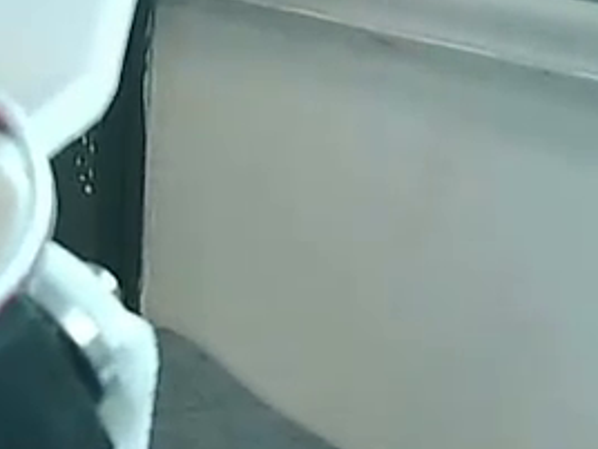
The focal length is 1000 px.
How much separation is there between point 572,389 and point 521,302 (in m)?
0.049

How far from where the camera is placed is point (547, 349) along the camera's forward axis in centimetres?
47.1

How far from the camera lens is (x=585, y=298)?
45.3 cm

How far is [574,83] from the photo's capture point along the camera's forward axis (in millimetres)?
444

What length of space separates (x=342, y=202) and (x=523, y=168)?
0.122m

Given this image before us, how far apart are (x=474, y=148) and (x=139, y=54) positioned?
0.277 m

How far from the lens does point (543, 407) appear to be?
0.476 meters

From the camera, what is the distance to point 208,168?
648 millimetres

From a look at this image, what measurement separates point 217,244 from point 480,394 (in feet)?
0.718

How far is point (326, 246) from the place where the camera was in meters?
0.576

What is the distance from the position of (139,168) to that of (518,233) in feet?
1.028

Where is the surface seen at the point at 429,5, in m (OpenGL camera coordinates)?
(0.060, 0.098, -0.469)

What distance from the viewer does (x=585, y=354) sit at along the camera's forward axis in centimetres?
45.6

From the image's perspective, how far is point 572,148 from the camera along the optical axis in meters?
0.450

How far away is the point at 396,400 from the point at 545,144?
0.171m

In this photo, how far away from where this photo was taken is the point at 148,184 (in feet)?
2.296

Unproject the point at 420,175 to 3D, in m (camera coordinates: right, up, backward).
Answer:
(0.062, 0.025, -0.519)

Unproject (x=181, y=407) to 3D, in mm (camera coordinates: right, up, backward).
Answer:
(-72, -112, -616)
